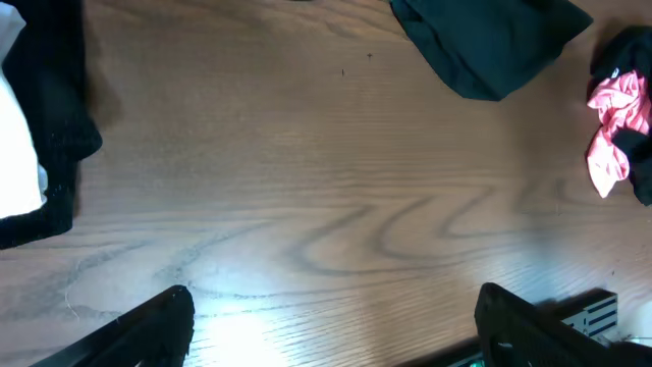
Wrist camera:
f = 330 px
Operator: Tell me if the black garment near (487, 41) is on the right or left side of the gripper as shown in the photo.
Robot: right
Operator: The white garment near (21, 194) stays where it is. Does the black garment near (487, 41) need to be moved left or right to reach it?
Robot: left
Operator: in the photo, does the white garment near (21, 194) have to go down or up to get to the black garment near (487, 41)?
Robot: up
Operator: camera-relative depth of the white garment near (21, 194) versus the black garment near (487, 41): closer or farther?
Robot: closer
